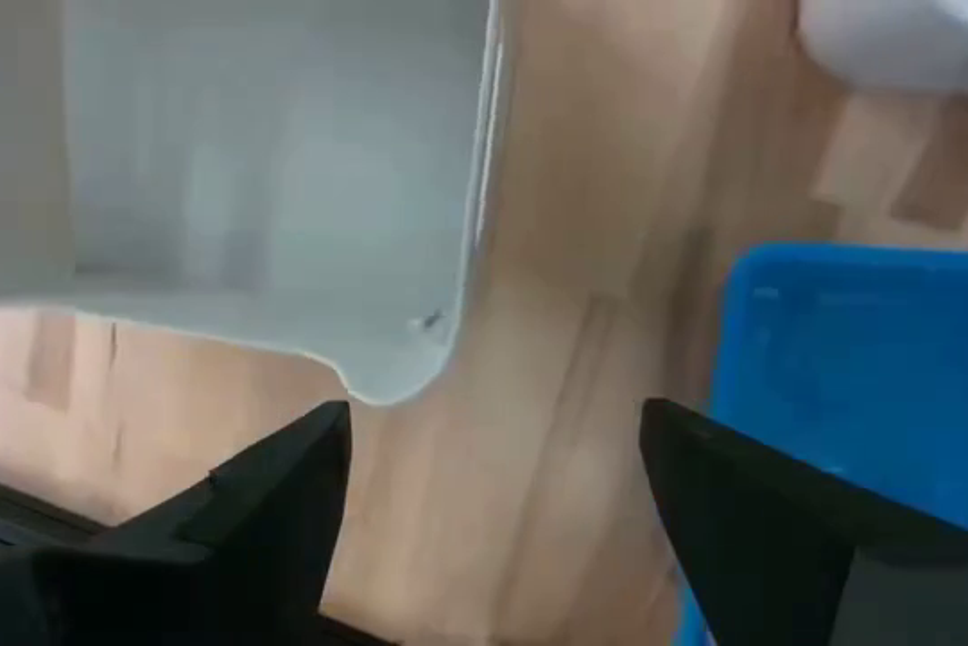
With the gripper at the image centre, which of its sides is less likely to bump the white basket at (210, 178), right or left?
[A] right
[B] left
[A]
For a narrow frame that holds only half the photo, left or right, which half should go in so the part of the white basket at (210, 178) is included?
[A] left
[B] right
[A]
